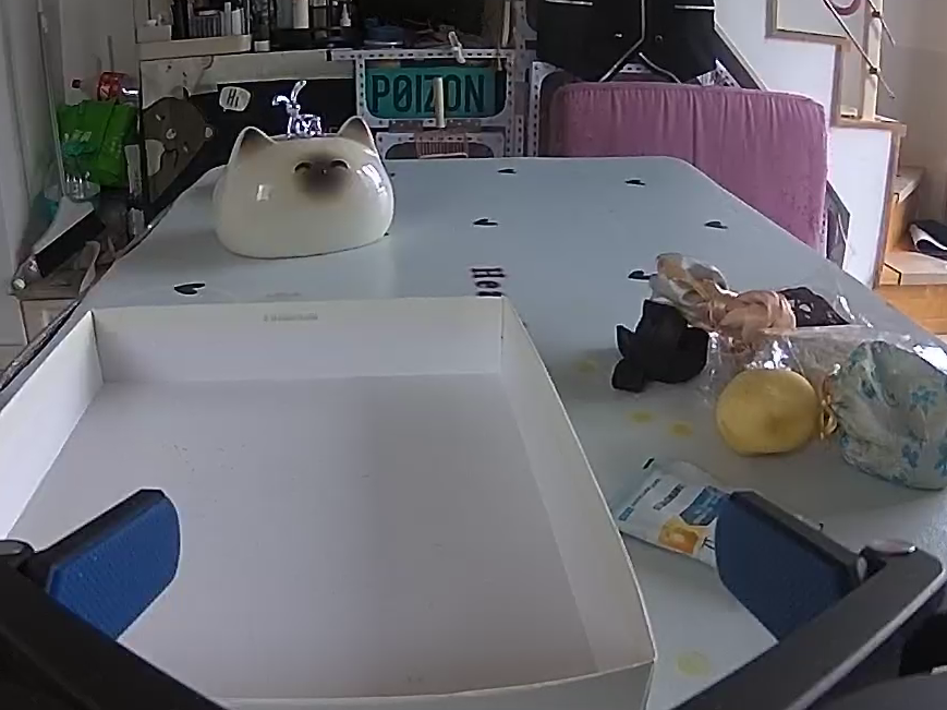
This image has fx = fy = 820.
### After a quarter turn counterclockwise, is the blue-patterned soft pouch below or above the white ceramic cat?
A. above B. below
A.

### If the white ceramic cat and the blue-patterned soft pouch exchange spots in this image, where does the blue-patterned soft pouch sit relative to the white ceramic cat, left or right?
A. right B. left
B.

